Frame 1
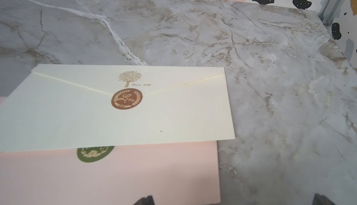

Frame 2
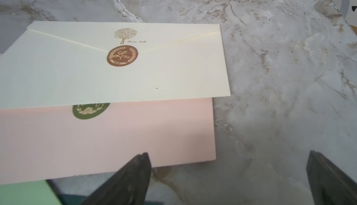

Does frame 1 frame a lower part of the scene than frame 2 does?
No
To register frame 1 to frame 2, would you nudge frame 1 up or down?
Up
